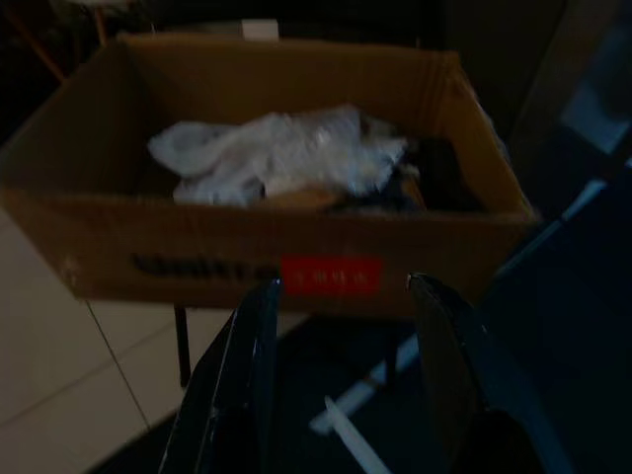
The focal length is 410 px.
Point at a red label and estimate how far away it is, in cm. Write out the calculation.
Location: (328, 276)
Edge pixels: (280, 276), (381, 277)
Size in pixels = sqrt((381 - 280)^2 + (277 - 276)^2) = 101 px
Physical size: about 9.7 cm
Distance from the camera = focal length * physical size / size in pixels = 410 * 9.7 / 101 = 39.4 cm
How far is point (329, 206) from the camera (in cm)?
45.3
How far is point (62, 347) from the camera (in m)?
0.809
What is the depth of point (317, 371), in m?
0.792
